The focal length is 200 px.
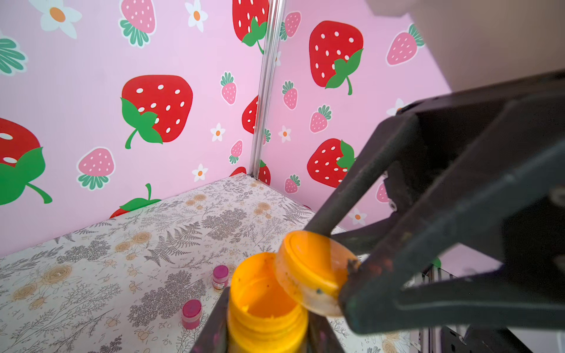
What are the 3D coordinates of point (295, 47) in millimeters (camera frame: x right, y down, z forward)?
(64, -418, 652)

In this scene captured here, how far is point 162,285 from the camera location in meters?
0.395

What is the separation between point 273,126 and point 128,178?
50.5 cm

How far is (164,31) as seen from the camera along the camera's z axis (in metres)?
0.461

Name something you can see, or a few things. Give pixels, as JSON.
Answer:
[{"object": "open orange paint jar", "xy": [262, 293]}]

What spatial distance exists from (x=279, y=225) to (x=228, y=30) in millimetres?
561

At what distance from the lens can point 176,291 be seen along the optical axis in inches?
15.37

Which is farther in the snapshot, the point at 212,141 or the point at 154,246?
the point at 212,141

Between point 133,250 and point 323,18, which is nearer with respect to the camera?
point 133,250

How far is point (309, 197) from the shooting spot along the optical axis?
0.773 meters

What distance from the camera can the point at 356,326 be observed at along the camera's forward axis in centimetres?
6.2

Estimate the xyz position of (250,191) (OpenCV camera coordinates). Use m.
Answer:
(-0.096, 0.031, 0.752)

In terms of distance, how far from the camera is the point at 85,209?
47.8 cm

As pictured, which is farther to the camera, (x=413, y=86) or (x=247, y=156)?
(x=247, y=156)

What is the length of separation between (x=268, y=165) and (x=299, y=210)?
257mm

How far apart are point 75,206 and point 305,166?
653 millimetres

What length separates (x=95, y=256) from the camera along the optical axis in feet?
1.384

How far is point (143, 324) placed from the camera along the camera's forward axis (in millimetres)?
334
